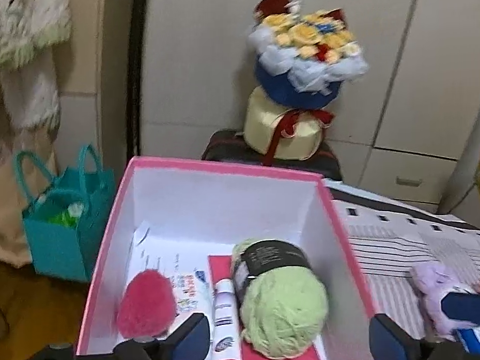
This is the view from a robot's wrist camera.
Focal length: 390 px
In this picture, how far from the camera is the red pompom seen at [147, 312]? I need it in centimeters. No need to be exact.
The red pompom seen at [147, 312] sits about 31 cm away.
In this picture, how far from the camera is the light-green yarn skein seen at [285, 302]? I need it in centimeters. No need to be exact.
The light-green yarn skein seen at [285, 302] sits about 32 cm away.
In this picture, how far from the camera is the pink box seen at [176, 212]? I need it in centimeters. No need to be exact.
The pink box seen at [176, 212] sits about 42 cm away.
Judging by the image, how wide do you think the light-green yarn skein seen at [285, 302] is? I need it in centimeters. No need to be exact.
I'd estimate 8 cm.
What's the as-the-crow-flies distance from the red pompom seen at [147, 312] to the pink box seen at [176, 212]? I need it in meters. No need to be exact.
Around 0.14 m.
